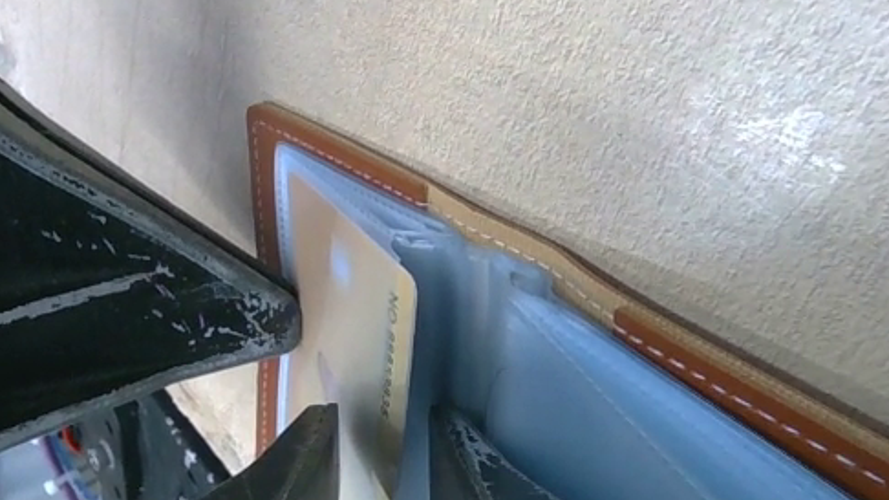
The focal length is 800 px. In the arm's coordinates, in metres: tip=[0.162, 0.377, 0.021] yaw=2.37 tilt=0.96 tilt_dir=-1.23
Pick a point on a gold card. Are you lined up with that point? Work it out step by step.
Gold card: at (346, 370)
Spot straight below the gripper: (384, 429)
Gap right in the picture ≈ -0.015 m
Gap up in the picture ≈ 0.005 m
Picture right, in the arm's axes = (cos(yaw), sin(yaw)) = (cos(2.37), sin(2.37)) = (-0.717, 0.697)
Picture up, in the arm's axes = (-sin(yaw), cos(yaw)) = (-0.697, -0.717)
Move = gap right * picture right + gap up * picture up = -0.015 * (-0.717, 0.697) + 0.005 * (-0.697, -0.717) = (0.007, -0.014) m
Target = tip + move = (0.162, 0.377) + (0.007, -0.014) = (0.169, 0.363) m
Length of the move = sqrt(0.007^2 + (-0.014)^2) = 0.016 m
Lined up (within 0.02 m)? 0.016 < 0.02, so yes
